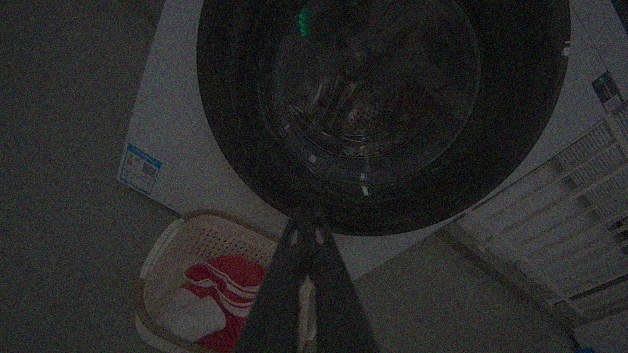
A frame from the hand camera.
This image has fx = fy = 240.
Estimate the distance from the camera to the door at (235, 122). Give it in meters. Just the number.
0.348
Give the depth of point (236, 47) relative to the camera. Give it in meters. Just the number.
0.299
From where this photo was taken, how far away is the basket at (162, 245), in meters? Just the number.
0.339
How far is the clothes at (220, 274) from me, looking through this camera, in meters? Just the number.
0.390
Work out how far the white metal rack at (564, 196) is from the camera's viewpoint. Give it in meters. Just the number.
1.145
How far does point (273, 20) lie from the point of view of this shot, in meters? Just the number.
0.294
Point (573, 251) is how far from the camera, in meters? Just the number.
1.285
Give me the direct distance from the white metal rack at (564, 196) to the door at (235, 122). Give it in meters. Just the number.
1.599
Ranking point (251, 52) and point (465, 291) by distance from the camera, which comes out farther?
point (465, 291)
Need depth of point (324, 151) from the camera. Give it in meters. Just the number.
0.418
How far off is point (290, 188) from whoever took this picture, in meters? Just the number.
0.399
